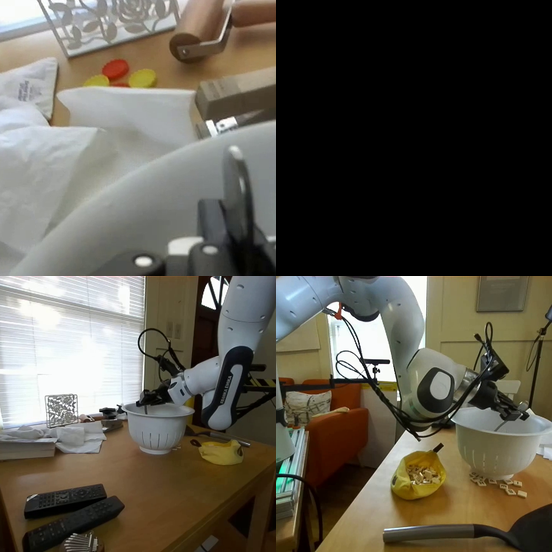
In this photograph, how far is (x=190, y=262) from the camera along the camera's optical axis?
0.120m

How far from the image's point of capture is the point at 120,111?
0.464m

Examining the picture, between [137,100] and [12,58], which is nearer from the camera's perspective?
[137,100]

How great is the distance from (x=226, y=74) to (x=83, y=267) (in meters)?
0.361

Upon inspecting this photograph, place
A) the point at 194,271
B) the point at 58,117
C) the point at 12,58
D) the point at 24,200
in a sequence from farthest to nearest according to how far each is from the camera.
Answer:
the point at 12,58 → the point at 58,117 → the point at 24,200 → the point at 194,271

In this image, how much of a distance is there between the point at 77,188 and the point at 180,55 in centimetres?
19.7

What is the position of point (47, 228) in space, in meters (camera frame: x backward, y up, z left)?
(-0.403, -0.079, 0.079)

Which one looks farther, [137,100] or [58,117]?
[58,117]

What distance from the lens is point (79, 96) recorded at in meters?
0.494

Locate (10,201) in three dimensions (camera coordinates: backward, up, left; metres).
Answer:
(-0.414, -0.057, 0.114)

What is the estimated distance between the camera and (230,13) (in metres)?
0.529

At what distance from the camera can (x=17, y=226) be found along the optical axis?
405 millimetres

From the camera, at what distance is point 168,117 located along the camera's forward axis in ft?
1.411

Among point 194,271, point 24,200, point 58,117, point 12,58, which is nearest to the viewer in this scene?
point 194,271

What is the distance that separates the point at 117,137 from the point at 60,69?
190 mm

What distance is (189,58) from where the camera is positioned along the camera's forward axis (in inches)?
20.70

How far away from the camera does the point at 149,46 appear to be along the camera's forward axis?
1.928ft

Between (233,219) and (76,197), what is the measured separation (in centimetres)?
29.4

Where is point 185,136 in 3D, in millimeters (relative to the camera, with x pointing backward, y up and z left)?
(-424, 1, -43)

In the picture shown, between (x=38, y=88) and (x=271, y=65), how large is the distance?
0.923ft

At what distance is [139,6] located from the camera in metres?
0.583

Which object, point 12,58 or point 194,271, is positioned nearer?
point 194,271

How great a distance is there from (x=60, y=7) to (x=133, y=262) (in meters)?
0.515
